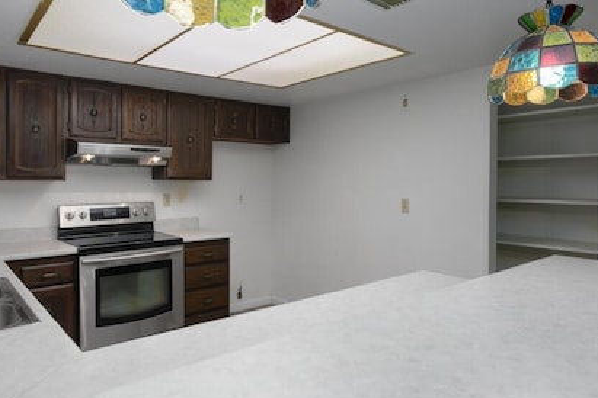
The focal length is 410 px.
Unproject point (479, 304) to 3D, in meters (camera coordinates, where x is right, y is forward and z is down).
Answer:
(0.52, 1.26, 0.30)

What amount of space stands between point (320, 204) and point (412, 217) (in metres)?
0.99

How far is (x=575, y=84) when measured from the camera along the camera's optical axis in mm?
1342

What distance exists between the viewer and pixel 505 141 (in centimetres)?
344

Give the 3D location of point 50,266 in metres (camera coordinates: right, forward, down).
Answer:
(-1.63, 2.61, 0.44)

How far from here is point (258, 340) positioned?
49.2 inches

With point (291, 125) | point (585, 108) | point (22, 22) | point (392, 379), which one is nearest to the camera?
point (392, 379)

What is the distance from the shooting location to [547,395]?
72 centimetres

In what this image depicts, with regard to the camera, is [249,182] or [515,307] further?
[249,182]

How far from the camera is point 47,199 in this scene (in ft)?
10.2

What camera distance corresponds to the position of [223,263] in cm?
356

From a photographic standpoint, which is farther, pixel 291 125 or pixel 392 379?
pixel 291 125

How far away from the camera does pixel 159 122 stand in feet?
11.0

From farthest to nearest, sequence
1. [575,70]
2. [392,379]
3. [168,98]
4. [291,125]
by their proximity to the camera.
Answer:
[291,125]
[168,98]
[575,70]
[392,379]

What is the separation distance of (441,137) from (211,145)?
6.35 feet

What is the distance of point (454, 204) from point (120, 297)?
8.19 feet

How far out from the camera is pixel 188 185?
391 centimetres

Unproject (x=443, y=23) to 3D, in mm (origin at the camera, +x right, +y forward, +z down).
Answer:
(707, 2076, -874)

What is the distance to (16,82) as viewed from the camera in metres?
2.64

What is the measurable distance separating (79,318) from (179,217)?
1360 millimetres

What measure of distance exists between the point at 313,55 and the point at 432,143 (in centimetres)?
122

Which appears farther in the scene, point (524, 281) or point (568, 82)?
point (524, 281)

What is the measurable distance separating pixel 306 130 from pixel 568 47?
3.05 metres
